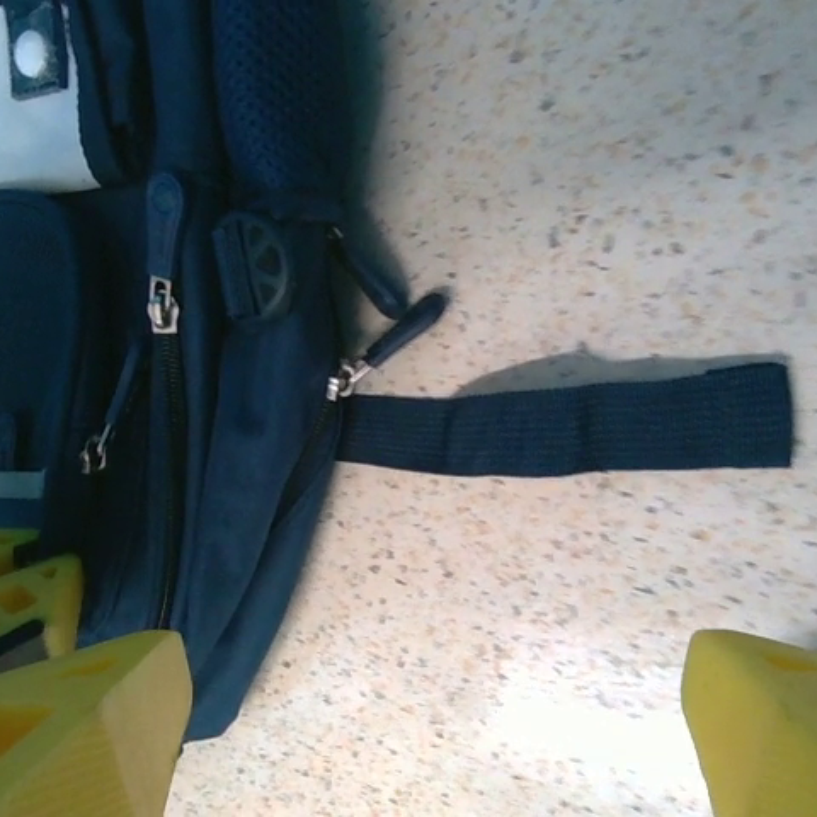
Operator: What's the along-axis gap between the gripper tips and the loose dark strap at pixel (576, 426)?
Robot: 0.096 m
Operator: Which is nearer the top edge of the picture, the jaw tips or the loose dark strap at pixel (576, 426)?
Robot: the loose dark strap at pixel (576, 426)
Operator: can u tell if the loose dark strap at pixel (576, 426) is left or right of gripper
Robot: right
